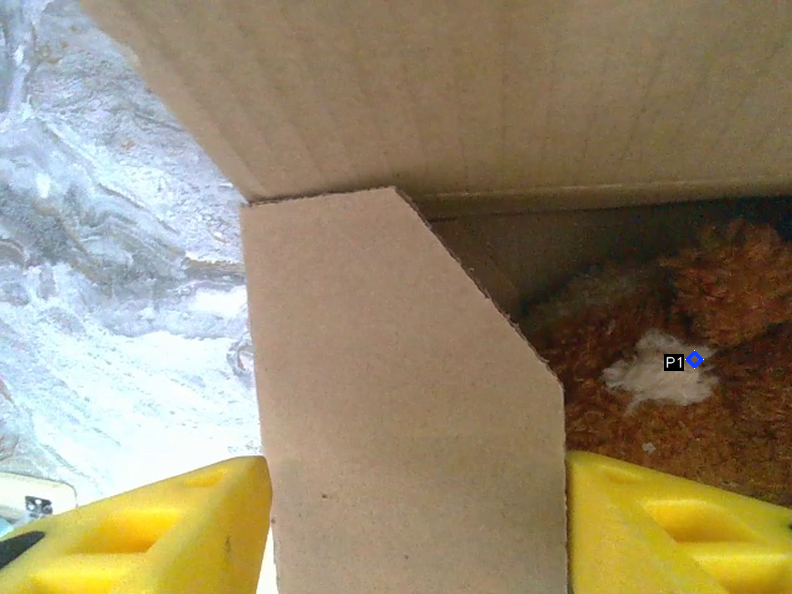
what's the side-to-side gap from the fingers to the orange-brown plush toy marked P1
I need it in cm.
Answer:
9.3 cm right.
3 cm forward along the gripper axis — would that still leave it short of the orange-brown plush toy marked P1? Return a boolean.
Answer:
True
